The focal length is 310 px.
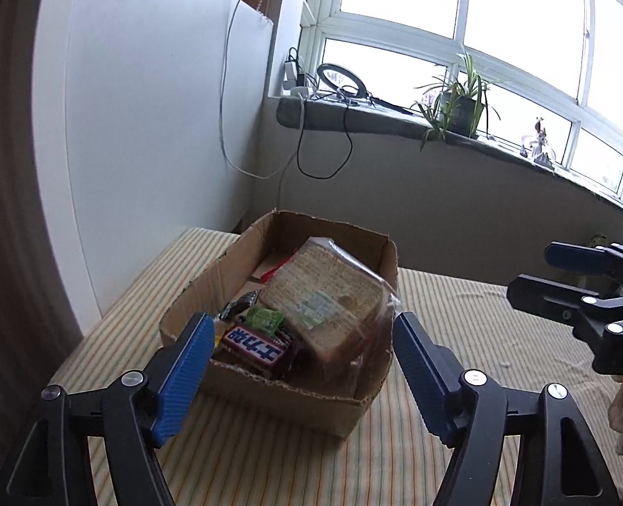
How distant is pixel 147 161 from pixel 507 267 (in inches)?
39.04

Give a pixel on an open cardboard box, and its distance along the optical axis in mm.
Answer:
[204,284], 272 mm

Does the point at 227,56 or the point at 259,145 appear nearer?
the point at 227,56

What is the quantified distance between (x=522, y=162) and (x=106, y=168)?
934 mm

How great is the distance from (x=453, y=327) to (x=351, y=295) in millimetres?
185

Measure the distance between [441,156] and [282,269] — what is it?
0.619 metres

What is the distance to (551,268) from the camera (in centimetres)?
82.1

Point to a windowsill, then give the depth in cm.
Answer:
(384, 120), 70.0 cm

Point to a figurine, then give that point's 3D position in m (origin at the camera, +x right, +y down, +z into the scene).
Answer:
[540,145], at (0.805, -0.362, 0.801)

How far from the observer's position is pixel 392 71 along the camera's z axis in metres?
1.267

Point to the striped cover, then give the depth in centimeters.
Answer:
(289, 477), 17.5 centimeters

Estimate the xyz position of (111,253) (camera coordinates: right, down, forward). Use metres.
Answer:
(-0.217, 0.004, 0.283)

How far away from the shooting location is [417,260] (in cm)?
86.1

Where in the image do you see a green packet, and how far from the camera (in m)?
(264,318), 0.265 m

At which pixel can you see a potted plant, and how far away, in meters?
(459,104), 0.668 meters

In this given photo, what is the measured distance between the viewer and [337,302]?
25.4 centimetres

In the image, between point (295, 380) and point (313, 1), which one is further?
point (313, 1)

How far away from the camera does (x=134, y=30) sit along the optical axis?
0.201 m

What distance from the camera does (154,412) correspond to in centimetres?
6.7

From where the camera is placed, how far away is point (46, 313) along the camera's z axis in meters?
0.220

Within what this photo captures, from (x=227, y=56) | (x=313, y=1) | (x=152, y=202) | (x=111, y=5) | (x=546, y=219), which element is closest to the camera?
(x=111, y=5)

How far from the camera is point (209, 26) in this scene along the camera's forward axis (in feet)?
1.105

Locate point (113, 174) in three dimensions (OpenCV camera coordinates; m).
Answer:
(-0.200, -0.077, 0.255)
